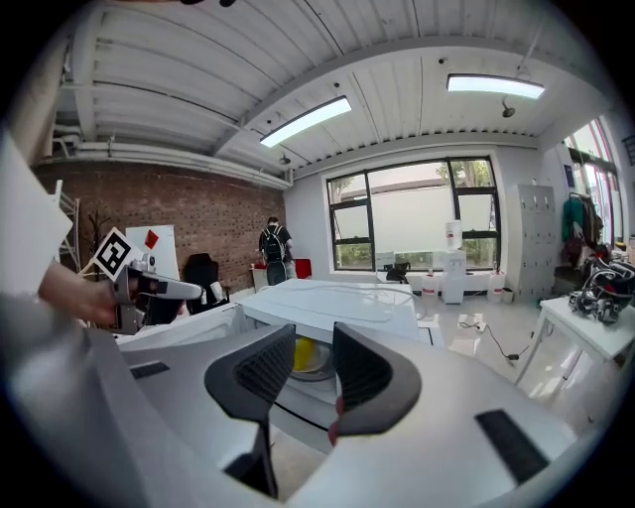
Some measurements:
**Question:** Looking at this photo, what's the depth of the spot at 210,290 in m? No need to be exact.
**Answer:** 2.0 m.

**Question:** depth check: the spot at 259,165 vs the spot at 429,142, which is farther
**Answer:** The spot at 259,165.

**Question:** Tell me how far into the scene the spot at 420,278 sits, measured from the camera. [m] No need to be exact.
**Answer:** 2.3 m.

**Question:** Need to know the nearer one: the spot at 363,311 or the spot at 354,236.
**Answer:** The spot at 363,311.

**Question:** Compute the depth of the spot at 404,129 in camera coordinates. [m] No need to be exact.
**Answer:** 1.9 m.

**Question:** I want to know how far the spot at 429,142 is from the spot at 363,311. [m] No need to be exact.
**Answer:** 3.2 m.

